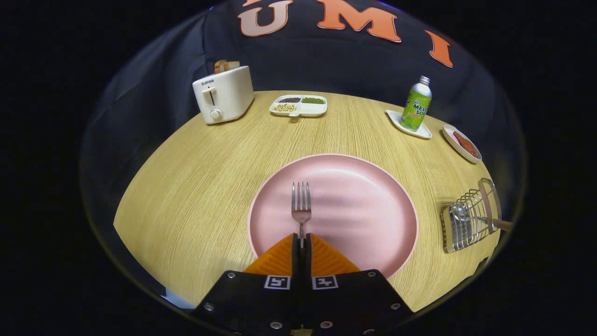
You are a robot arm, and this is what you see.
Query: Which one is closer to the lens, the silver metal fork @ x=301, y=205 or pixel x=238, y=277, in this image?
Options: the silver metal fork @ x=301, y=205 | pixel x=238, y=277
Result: pixel x=238, y=277
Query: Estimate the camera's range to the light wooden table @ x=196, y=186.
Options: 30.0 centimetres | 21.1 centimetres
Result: 21.1 centimetres
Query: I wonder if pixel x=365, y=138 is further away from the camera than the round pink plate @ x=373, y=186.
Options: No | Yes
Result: Yes
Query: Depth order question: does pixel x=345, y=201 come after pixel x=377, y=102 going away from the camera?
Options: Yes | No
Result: No
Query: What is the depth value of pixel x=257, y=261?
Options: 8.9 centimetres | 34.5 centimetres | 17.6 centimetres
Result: 8.9 centimetres
